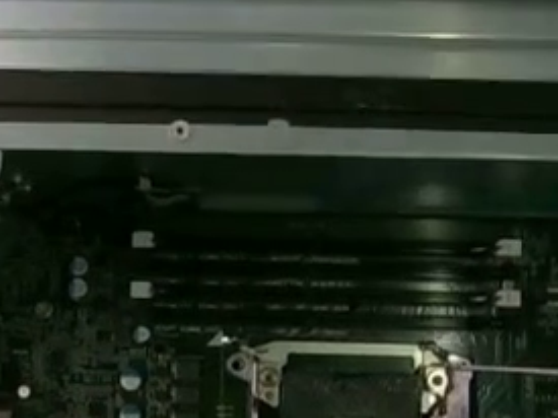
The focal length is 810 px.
the spot at (325, 392) observed depth (centimetres):
34
depth to the spot at (5, 19) (centimetres):
36
which nearer the spot at (143, 354) vs the spot at (366, 17):
spot at (143, 354)
estimated 3D distance, the spot at (118, 228) to the spot at (325, 392) (centimetres):
11
